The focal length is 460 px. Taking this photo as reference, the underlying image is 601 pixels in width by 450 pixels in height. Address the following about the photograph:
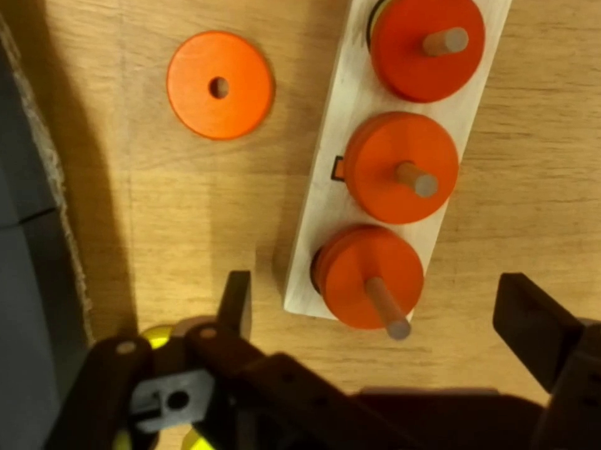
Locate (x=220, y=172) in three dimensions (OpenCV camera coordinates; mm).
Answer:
(-32, -21, 181)

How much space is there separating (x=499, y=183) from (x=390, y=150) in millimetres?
66

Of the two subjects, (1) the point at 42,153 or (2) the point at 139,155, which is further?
(2) the point at 139,155

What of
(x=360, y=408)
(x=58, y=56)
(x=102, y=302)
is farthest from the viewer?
(x=102, y=302)

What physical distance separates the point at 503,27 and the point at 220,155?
11.8 cm

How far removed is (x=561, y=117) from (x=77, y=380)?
0.631 feet

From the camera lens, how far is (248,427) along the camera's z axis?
0.097m

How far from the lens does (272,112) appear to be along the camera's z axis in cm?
17.7

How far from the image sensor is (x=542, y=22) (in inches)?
6.93

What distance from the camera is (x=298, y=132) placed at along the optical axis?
7.07 inches

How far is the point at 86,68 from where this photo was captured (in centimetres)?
16.7

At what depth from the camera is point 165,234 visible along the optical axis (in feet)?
0.610

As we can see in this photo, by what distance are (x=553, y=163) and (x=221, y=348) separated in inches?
6.23

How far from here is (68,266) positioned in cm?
15.1

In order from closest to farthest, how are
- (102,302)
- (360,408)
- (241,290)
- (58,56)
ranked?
1. (360,408)
2. (241,290)
3. (58,56)
4. (102,302)

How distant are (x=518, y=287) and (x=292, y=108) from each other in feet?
0.333

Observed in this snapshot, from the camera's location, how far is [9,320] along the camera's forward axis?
141mm

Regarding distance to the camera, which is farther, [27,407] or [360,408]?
[27,407]

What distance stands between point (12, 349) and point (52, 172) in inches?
2.28

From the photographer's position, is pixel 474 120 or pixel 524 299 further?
pixel 474 120

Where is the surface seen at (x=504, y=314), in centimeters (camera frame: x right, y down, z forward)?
(6.9, 3.0, 15.7)

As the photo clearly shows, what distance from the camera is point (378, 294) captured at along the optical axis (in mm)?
156

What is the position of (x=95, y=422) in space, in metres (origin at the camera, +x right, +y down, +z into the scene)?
(-0.038, 0.036, 0.083)
